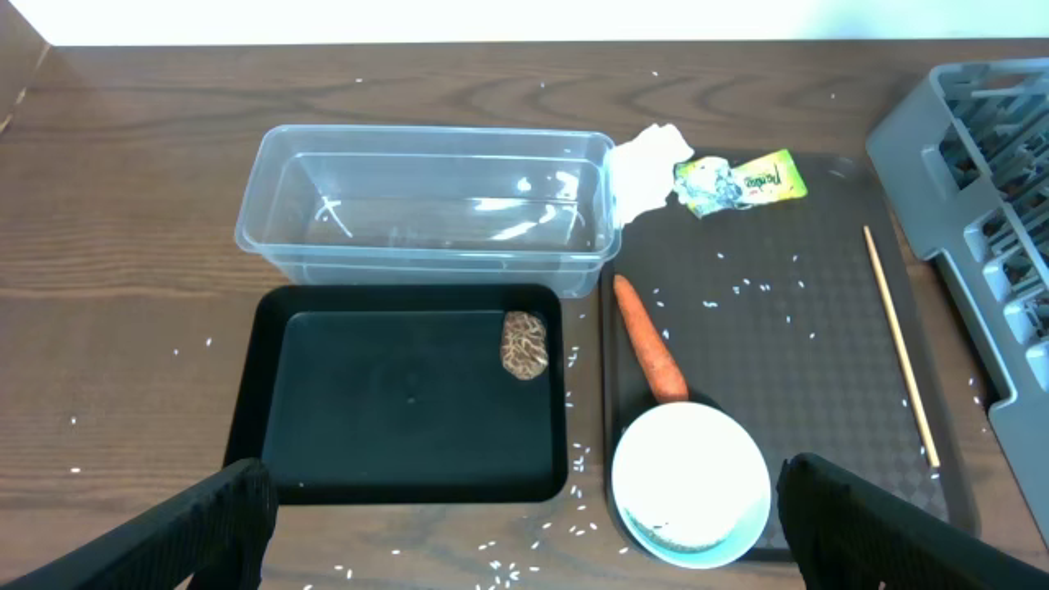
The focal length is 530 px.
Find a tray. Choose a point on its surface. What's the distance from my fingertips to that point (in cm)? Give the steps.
Where the fingertips would meet: at (522, 484), depth: about 9.5 cm
Tray: at (387, 417), depth: about 46.8 cm
Forward = object depth - fingertip depth = 46.8 - 9.5 = 37.3 cm
Right of the fingertips: about -12.3 cm
Down from the fingertips: about 7.3 cm
Total distance = sqrt(forward^2 + right^2 + down^2) = sqrt(37.3^2 + (-12.3)^2 + 7.3^2) = 39.9 cm
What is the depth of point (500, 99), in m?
0.632
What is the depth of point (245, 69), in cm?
65.2
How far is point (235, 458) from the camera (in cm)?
42.8
